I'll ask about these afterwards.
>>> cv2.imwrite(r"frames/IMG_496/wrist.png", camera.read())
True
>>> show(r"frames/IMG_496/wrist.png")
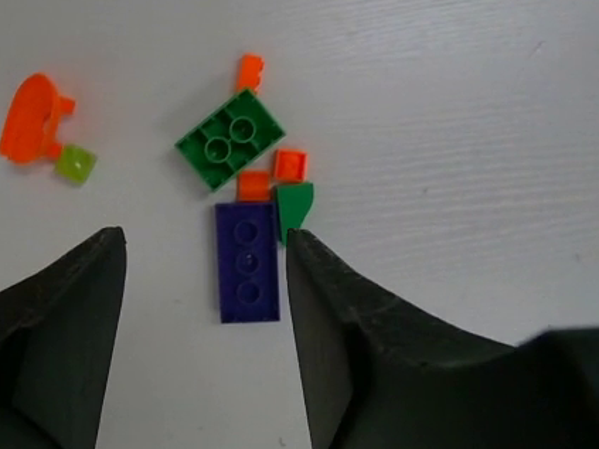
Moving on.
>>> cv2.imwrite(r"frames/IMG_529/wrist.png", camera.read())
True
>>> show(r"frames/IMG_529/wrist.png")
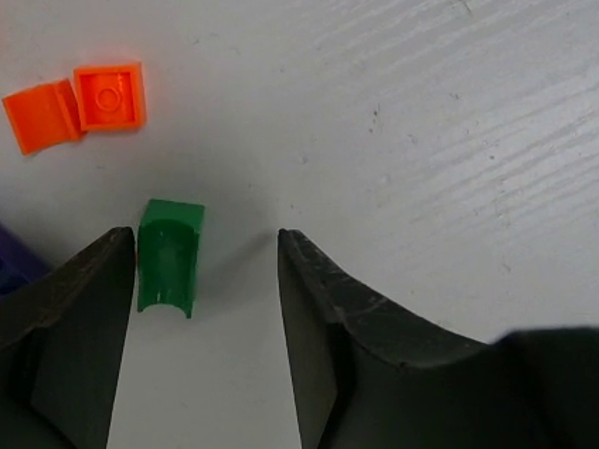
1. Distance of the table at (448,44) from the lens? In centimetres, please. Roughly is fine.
14 centimeters.
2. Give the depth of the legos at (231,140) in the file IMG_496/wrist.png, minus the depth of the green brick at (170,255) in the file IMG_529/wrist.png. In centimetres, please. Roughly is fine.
14 centimeters.
